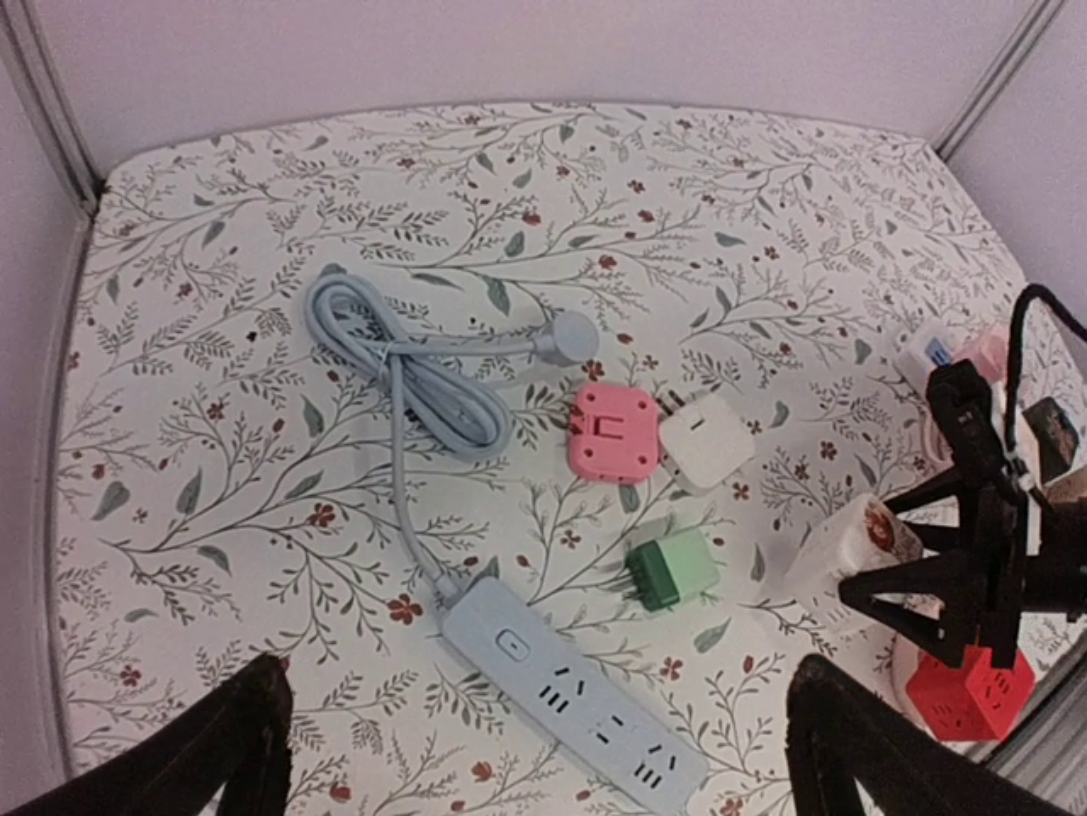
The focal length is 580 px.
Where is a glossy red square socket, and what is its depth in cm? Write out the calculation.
Location: (613, 417)
Edges: (569, 431), (655, 436)
Size in the image = √((655 - 569)² + (436 - 431)²) = 86 px
Physical size ≈ 5.8 cm
Distance from the camera = focal length · physical size / size in the image = 580 · 5.8 / 86 = 39.1 cm
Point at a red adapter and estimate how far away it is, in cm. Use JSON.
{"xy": [972, 704], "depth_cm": 25.1}
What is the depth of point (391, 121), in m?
0.51
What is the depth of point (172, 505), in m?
0.31
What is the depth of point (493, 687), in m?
0.30
